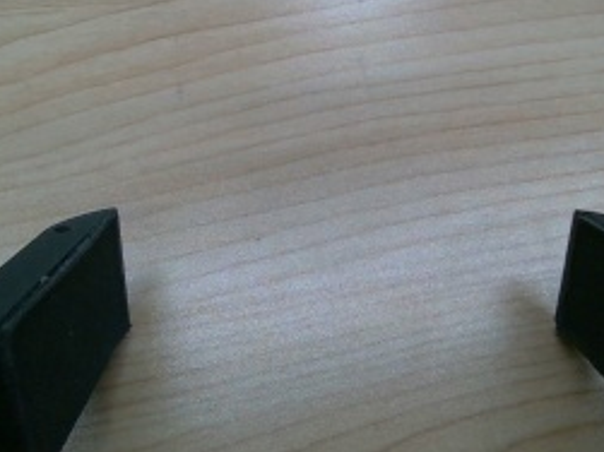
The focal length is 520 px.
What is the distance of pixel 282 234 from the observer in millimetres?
108

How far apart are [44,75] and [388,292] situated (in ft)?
0.319

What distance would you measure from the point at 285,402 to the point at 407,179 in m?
0.053

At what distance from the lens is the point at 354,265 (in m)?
0.106

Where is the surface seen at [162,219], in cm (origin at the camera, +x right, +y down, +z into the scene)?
(-2.9, -0.1, 10.9)

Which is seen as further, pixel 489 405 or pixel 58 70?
pixel 58 70

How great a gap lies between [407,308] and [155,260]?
0.167 feet

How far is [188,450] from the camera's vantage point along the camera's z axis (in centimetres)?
9.1

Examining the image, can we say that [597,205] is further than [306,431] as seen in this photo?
Yes

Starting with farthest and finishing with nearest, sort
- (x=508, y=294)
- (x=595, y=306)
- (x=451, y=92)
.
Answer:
1. (x=451, y=92)
2. (x=508, y=294)
3. (x=595, y=306)

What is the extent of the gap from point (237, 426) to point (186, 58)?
87mm

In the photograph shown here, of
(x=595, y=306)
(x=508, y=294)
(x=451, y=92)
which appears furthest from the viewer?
(x=451, y=92)

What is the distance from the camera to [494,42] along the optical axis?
5.21 inches

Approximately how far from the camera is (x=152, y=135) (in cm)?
11.9

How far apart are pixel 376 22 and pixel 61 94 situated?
8.1 centimetres

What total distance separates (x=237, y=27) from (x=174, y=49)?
1.7 cm

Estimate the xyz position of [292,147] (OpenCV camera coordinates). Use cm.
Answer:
(-0.2, -1.8, 11.8)

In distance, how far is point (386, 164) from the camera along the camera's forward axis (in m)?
0.116

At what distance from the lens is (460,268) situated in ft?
0.347

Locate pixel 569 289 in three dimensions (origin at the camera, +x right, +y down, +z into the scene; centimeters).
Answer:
(4.5, 1.1, 8.9)

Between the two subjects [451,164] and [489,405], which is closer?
[489,405]

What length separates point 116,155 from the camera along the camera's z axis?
0.116 m

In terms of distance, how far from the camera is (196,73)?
4.99 inches
